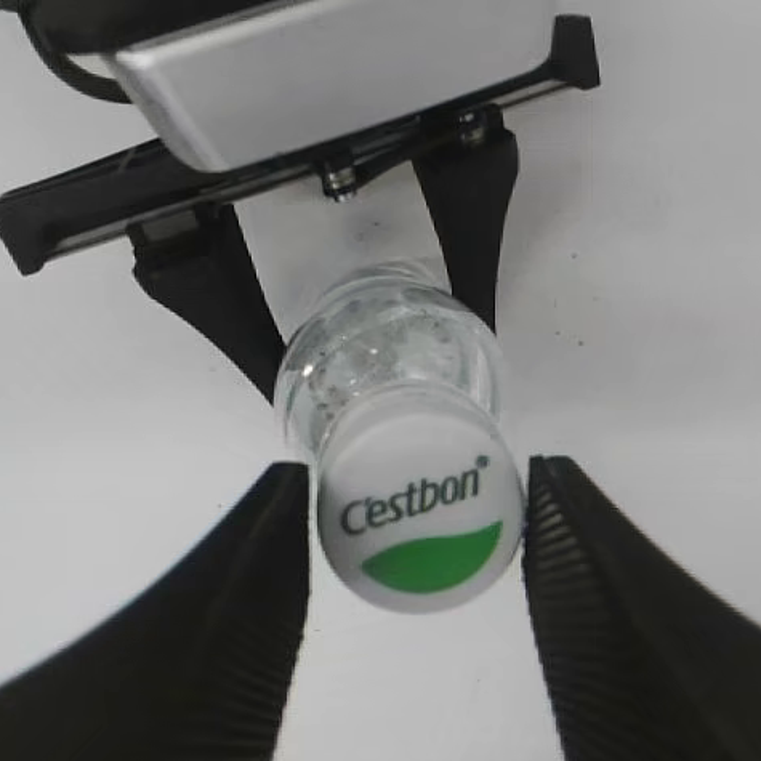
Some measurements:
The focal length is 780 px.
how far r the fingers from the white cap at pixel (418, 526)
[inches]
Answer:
0.2 inches
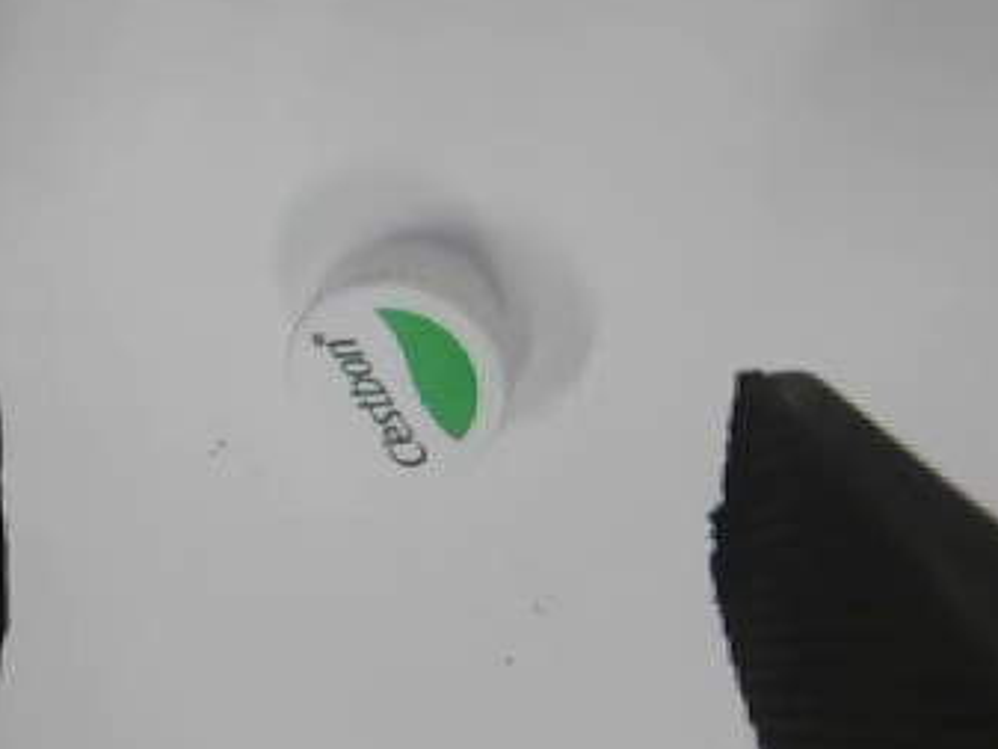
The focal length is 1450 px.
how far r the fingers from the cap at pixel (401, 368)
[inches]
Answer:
3.5 inches
